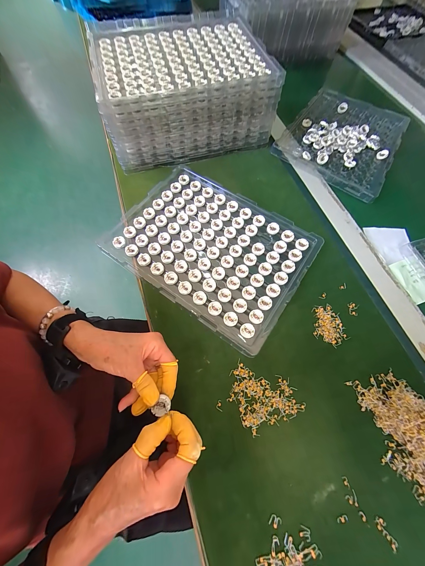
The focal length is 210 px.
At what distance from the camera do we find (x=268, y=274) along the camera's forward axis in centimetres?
36.9

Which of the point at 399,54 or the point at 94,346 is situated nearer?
the point at 94,346

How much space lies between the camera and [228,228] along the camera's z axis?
40.2 centimetres

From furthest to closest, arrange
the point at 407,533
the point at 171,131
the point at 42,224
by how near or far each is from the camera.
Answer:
the point at 42,224 → the point at 171,131 → the point at 407,533

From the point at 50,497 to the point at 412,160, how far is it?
3.094 ft

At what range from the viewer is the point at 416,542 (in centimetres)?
24.6

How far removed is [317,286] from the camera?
0.367m

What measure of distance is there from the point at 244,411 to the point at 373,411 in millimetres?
182

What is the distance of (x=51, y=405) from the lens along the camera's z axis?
0.843 feet

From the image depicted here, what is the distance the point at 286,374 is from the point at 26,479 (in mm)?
329

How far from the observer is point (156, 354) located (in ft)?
0.874

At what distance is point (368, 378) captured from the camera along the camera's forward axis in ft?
1.031

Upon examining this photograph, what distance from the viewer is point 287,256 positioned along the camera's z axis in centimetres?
38.4

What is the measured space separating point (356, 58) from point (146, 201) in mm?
909

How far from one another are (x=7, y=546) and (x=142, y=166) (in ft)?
1.899

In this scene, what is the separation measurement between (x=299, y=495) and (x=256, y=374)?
0.484 feet

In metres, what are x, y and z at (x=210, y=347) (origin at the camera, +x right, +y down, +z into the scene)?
(-0.003, 0.102, 0.329)

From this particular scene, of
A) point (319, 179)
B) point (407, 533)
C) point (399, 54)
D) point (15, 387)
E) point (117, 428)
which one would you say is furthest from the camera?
point (399, 54)

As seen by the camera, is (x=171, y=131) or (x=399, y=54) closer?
(x=171, y=131)

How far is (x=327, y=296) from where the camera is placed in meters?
0.363

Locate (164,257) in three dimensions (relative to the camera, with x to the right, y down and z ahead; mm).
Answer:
(-87, -47, 379)

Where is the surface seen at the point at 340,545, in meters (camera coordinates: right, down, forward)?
(0.153, 0.313, 0.248)

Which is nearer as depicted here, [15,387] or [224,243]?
[15,387]
